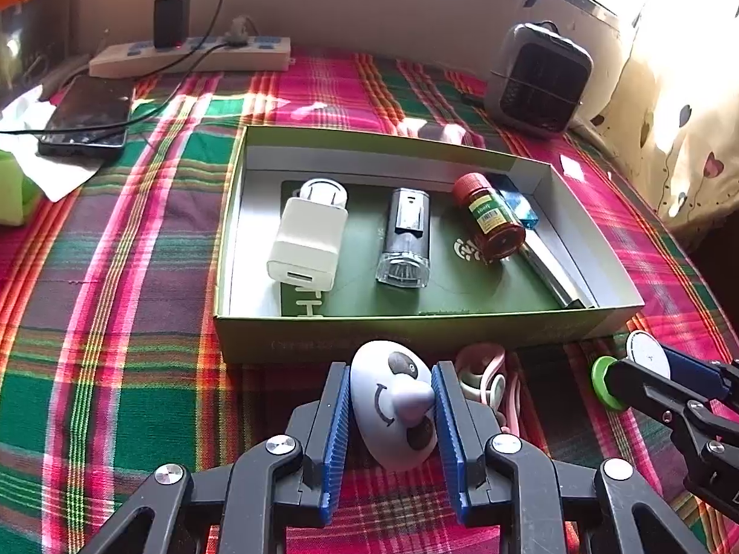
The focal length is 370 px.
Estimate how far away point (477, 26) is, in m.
0.475
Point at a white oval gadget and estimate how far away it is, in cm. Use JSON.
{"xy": [390, 391], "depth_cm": 11.0}
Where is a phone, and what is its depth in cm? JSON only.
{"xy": [92, 102], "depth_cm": 22.5}
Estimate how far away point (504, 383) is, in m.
0.147
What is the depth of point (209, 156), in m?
0.237
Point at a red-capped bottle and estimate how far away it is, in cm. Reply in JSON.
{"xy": [498, 233], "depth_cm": 21.6}
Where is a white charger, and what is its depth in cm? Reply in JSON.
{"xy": [303, 257], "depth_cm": 17.1}
